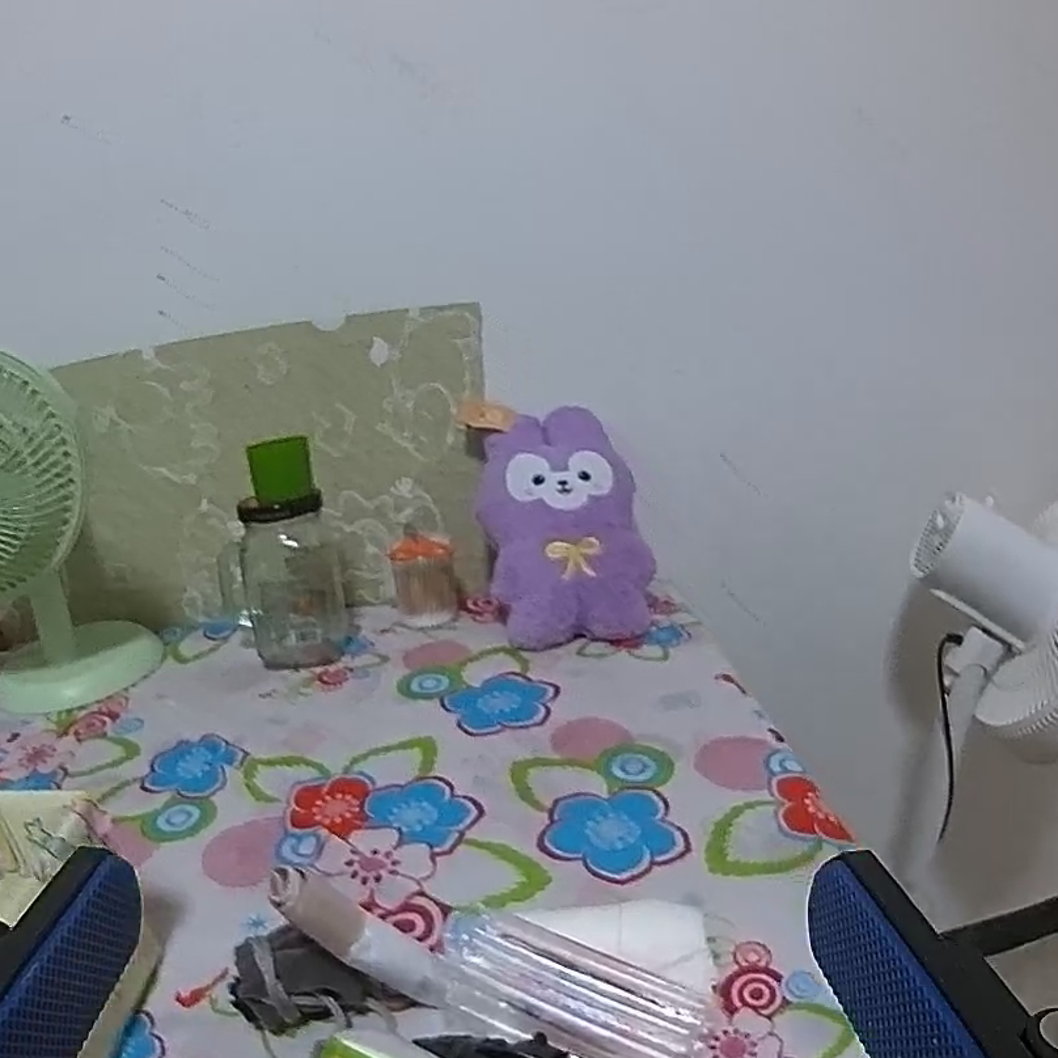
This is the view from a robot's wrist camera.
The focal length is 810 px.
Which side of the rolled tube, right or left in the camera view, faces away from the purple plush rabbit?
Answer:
left
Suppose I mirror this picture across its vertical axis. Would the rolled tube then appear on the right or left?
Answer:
right
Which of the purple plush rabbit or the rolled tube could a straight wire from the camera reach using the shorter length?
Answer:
the rolled tube
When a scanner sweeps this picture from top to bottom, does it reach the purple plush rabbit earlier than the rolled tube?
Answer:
yes
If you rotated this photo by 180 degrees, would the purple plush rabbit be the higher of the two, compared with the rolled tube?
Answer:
no
